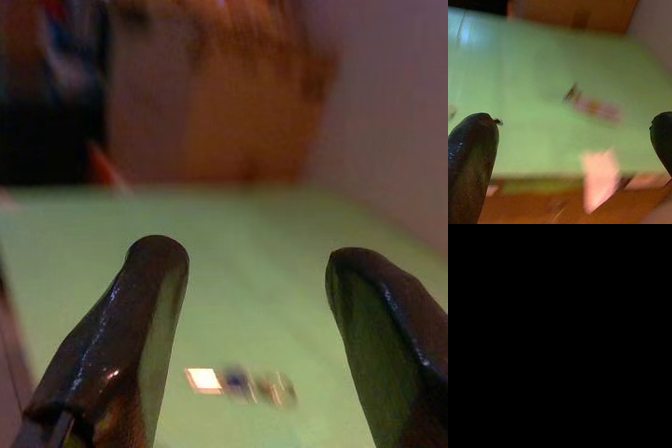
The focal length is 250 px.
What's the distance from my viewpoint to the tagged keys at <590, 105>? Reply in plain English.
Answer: Approximately 41.7 cm.
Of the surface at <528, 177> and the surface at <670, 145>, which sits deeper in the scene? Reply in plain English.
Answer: The surface at <528, 177> is more distant.
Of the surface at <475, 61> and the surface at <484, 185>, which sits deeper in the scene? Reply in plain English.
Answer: Looks like the surface at <475, 61>.
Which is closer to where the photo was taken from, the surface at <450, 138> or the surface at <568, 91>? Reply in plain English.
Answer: The surface at <450, 138> sits closer.
